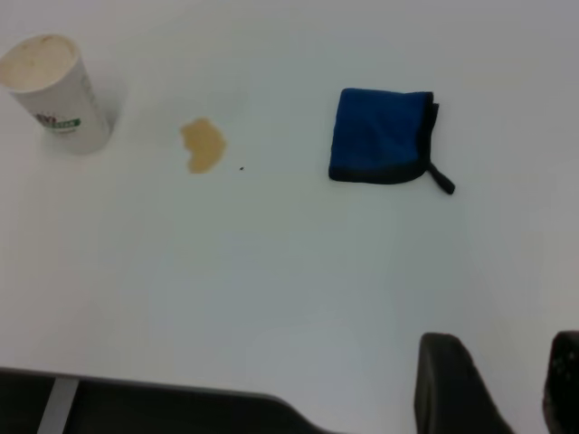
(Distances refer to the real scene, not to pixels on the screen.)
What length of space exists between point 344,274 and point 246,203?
0.130 m

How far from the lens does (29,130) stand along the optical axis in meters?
0.657

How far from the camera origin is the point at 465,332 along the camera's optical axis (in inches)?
18.88

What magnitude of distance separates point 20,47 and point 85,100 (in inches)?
3.06

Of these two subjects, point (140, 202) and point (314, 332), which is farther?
point (140, 202)

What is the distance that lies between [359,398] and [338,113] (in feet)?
1.013

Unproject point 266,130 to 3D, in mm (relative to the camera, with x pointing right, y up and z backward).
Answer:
(-20, 104, -623)

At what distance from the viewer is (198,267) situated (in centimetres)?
54.0

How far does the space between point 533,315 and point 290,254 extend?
0.222 metres

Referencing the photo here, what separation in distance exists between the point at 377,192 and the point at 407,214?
0.130 ft

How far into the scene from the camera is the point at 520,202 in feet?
1.780

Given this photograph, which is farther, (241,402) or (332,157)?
(332,157)

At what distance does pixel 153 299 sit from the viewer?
52.6 centimetres

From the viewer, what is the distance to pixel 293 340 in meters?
0.491

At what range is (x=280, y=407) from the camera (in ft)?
1.519

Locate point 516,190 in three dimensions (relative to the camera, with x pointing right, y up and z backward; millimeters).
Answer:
(230, 31, -551)

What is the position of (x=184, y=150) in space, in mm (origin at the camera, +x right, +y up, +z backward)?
(-113, 80, -619)

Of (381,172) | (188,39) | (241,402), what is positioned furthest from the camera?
(188,39)

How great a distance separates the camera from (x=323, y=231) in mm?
547

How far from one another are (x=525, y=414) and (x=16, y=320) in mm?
457

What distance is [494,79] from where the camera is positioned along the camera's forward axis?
632mm

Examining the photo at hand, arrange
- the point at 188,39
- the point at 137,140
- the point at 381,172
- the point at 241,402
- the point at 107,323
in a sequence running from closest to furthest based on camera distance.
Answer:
the point at 241,402 → the point at 107,323 → the point at 381,172 → the point at 137,140 → the point at 188,39

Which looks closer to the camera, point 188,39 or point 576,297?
point 576,297
